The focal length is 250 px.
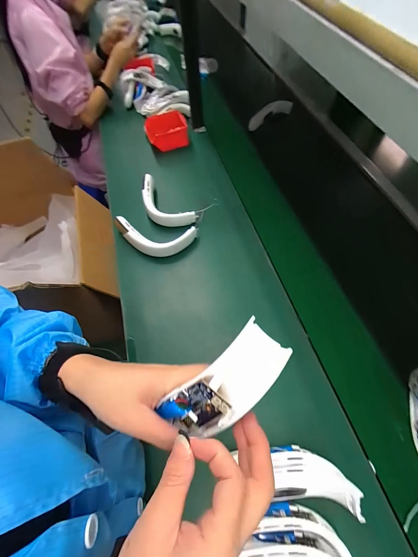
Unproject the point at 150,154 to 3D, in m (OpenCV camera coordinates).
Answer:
(-0.301, -0.638, 1.332)

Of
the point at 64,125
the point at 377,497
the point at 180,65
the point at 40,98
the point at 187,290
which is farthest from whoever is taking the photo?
the point at 180,65

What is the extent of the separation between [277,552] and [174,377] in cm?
35.6

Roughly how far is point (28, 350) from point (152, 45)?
5.713 feet

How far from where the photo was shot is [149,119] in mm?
941

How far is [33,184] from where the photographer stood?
770mm

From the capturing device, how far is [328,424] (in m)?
0.71

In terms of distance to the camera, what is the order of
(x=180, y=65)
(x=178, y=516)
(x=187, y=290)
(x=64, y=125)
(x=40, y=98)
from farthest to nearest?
(x=180, y=65) > (x=64, y=125) > (x=40, y=98) > (x=187, y=290) > (x=178, y=516)

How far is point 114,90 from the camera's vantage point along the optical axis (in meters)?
1.09

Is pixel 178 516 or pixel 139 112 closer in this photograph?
pixel 178 516

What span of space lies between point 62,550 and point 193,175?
3.408 ft

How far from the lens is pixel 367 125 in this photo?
4.599 ft

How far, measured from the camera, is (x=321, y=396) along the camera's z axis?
750 millimetres

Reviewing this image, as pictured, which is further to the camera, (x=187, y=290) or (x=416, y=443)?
(x=187, y=290)

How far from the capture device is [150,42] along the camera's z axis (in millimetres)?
1379

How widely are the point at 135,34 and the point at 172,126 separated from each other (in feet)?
1.25

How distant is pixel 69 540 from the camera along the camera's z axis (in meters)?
0.17

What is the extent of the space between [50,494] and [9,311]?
20.6 cm

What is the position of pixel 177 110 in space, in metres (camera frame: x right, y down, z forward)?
(-0.115, -0.614, 0.949)

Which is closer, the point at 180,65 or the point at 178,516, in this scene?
the point at 178,516

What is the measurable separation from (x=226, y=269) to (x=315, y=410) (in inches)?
20.04

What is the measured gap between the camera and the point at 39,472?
175mm

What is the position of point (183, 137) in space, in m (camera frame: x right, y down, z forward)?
(-0.089, -0.488, 0.897)
